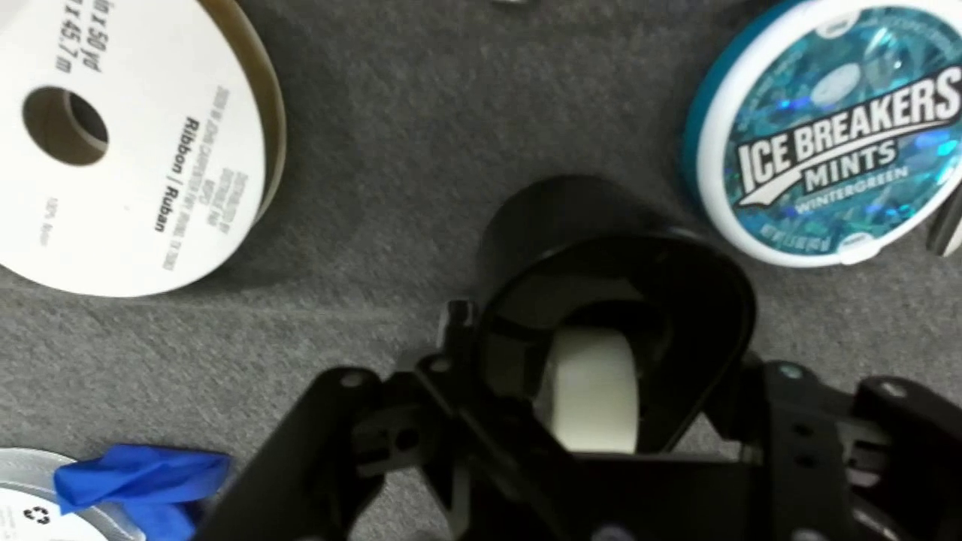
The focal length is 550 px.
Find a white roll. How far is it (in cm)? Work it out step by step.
Position in the image: (592, 378)
Edges: (550, 390), (638, 391)
Span in the image = sqrt((638 - 550)^2 + (391 - 390)^2) = 88 px
True span: about 2.2 cm
Distance = focal length * true span / span in the image = 550 * 2.2 / 88 = 13.8 cm
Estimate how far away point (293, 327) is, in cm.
19.6
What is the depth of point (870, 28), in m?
0.137
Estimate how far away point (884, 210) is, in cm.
15.9
